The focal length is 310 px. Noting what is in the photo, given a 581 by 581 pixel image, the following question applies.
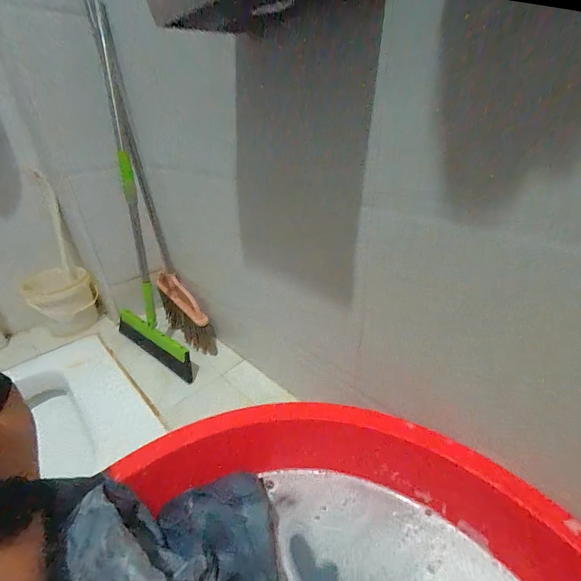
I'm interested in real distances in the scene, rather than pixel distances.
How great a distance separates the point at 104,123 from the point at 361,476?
819mm

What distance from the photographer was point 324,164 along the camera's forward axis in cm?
37.7

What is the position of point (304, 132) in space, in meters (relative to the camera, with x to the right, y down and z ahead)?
(0.015, -0.165, 0.319)

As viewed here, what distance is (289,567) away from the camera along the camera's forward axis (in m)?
0.348

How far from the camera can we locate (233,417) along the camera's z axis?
1.370 ft

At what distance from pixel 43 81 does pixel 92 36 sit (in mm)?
148

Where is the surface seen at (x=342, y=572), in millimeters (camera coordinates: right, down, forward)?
(58, 317, 346)

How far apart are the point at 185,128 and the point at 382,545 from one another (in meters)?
0.711

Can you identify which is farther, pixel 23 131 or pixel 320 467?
pixel 23 131

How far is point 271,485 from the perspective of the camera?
0.425m

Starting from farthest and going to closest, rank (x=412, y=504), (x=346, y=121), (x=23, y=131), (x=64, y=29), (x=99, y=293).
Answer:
1. (x=99, y=293)
2. (x=23, y=131)
3. (x=64, y=29)
4. (x=412, y=504)
5. (x=346, y=121)

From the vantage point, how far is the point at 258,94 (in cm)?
33.7

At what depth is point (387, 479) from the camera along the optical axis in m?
0.415

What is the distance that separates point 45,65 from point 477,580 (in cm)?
108.1

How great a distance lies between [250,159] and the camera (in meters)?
0.481

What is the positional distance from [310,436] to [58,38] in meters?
0.871

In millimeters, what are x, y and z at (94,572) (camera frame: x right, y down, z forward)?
(-154, 221, 240)

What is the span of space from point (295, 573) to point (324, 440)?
0.143 metres

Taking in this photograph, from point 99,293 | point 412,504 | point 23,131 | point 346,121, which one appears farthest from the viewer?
point 99,293

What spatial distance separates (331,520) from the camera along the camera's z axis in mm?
389

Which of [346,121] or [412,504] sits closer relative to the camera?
[346,121]

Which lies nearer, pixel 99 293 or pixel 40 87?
pixel 40 87

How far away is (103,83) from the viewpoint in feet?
2.054
